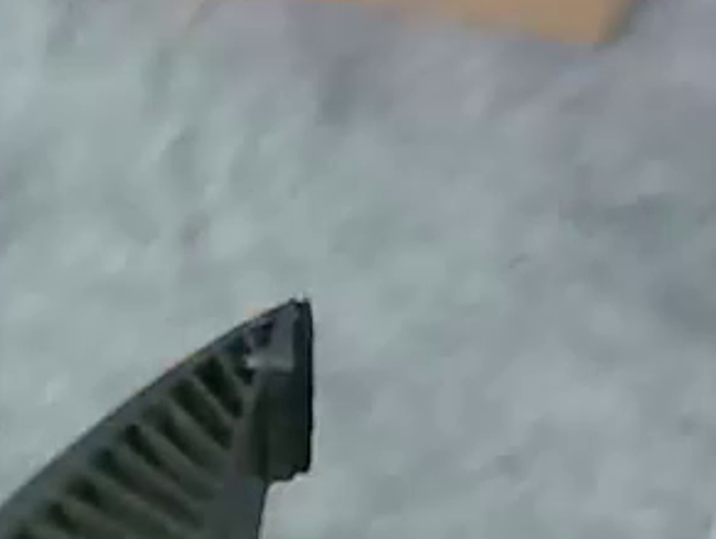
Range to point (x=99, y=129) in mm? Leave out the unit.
262
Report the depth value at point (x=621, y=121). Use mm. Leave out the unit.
248
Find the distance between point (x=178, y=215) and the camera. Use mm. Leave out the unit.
256
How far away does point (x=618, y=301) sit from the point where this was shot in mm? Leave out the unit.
242
